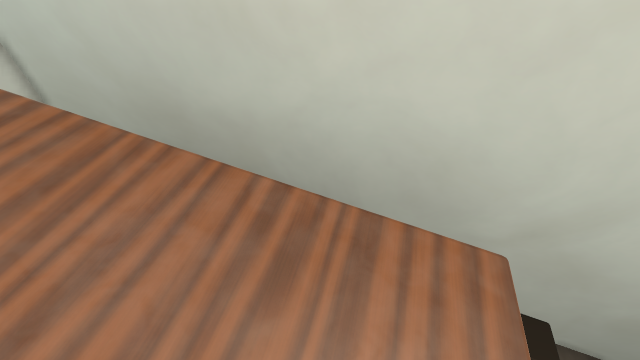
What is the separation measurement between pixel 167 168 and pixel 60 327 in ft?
0.714

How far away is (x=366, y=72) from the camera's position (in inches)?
19.12

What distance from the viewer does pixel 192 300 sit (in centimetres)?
29.2

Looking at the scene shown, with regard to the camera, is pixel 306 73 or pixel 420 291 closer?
pixel 420 291

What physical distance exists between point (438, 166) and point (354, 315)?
411 millimetres

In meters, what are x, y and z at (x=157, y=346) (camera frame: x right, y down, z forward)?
(-0.163, 0.167, 0.261)

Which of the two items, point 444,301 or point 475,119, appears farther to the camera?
point 475,119

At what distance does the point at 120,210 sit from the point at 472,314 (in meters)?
0.478

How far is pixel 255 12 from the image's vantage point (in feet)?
1.519

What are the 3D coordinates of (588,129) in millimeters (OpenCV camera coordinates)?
(465, -87, 452)

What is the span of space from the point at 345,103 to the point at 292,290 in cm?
38.1

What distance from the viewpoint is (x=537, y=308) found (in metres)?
0.912

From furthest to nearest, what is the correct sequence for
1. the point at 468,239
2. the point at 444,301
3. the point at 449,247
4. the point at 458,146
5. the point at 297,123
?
the point at 468,239 > the point at 297,123 > the point at 458,146 > the point at 449,247 > the point at 444,301

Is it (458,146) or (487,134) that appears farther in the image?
(458,146)

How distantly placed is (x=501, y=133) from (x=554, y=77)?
0.381 feet

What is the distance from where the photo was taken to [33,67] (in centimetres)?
72.7

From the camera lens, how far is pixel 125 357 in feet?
0.826

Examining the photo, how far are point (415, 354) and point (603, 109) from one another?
0.488m

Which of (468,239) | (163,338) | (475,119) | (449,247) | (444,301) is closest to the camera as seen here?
(163,338)

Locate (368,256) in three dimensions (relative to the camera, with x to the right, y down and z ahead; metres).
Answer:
(0.067, 0.106, 0.363)

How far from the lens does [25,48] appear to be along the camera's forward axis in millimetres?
682

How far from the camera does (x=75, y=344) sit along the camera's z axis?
0.252 metres

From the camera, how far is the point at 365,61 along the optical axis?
1.548 feet
